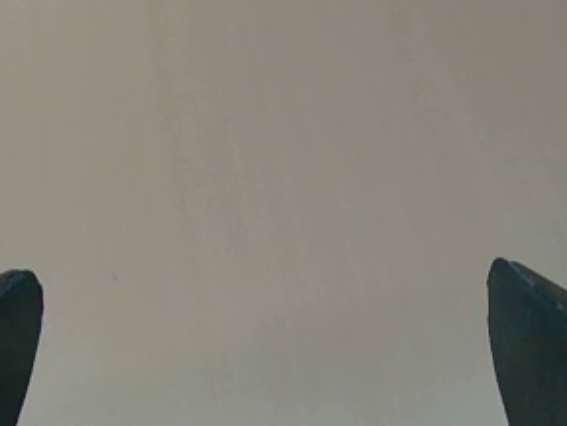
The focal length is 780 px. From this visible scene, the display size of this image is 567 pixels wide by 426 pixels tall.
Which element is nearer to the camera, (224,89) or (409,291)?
(409,291)

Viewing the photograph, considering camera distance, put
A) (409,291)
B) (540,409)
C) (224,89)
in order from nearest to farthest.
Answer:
(540,409) < (409,291) < (224,89)

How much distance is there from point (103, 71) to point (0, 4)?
0.156 meters

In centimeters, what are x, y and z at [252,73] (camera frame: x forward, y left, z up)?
(59.1, 2.4, 10.7)

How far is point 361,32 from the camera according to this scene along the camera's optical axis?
576 mm

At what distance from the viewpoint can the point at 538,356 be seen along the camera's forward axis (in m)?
0.120

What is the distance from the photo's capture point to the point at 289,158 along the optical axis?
0.550 m

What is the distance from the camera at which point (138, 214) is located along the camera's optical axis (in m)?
0.568

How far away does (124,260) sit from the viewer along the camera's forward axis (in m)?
0.556

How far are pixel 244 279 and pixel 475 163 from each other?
0.560 feet

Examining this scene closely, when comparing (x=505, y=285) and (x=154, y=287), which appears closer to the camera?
(x=505, y=285)

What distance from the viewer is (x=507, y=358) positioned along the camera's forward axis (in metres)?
0.137

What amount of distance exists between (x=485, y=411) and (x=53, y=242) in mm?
330

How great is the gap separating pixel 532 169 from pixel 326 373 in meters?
0.183

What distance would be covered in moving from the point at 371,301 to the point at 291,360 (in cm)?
6.2

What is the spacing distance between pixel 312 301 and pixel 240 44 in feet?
0.734

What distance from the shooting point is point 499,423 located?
17.21 inches

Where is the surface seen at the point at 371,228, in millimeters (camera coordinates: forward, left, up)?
(509, -58, -10)

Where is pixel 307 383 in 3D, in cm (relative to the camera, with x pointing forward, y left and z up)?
(47.9, -1.5, -10.4)

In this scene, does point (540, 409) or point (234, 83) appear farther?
point (234, 83)

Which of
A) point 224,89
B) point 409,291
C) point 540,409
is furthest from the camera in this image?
point 224,89

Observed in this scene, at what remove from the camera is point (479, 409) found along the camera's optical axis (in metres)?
0.444

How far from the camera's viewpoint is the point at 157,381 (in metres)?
0.510
